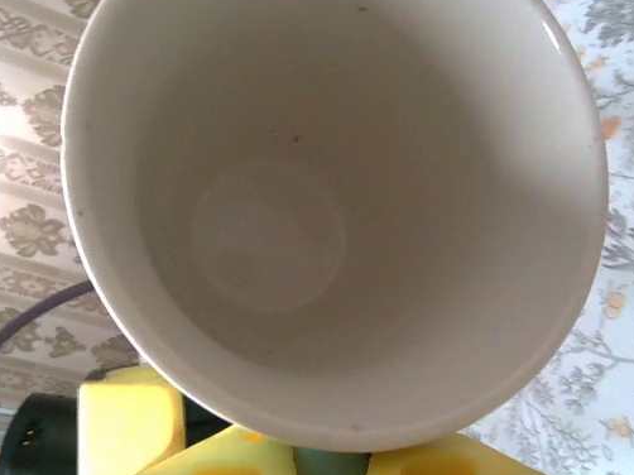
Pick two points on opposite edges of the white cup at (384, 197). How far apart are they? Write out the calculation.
Actual size ~ 7.8 cm
Edges: (67, 197), (606, 197)
Size in the image = 606 - 67 = 539 px
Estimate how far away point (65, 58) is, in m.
0.515
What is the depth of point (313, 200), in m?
0.140
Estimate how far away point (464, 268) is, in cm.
10.2
